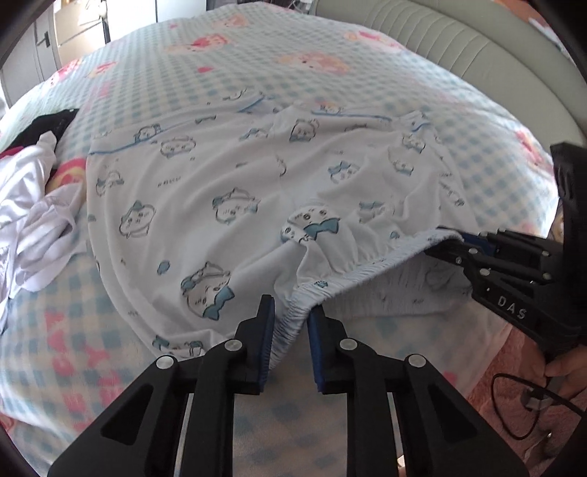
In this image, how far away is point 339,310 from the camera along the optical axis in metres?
0.139

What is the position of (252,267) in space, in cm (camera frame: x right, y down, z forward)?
(-2.0, 1.3, 12.7)

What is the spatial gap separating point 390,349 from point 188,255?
6.35 inches

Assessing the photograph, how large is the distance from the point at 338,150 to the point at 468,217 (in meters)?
0.177

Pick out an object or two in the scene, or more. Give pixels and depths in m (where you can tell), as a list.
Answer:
- blue checked blanket (220, 66): 0.339 m
- padded headboard (459, 40)
- black cable (493, 403)

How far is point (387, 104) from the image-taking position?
32.0cm

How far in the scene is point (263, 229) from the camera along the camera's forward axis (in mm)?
168

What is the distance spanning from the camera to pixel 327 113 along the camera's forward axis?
0.909ft

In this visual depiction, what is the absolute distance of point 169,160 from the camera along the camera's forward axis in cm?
20.2

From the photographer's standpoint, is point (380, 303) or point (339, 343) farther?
point (380, 303)

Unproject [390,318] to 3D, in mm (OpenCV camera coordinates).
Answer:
(76, 55, 149)

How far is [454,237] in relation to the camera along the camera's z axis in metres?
0.131

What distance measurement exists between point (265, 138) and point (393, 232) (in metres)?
0.163

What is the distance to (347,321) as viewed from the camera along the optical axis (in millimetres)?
143

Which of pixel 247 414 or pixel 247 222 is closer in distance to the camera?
pixel 247 414

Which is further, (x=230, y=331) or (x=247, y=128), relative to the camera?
(x=247, y=128)

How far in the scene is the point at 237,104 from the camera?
0.264 meters

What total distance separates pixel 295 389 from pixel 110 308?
0.481 feet
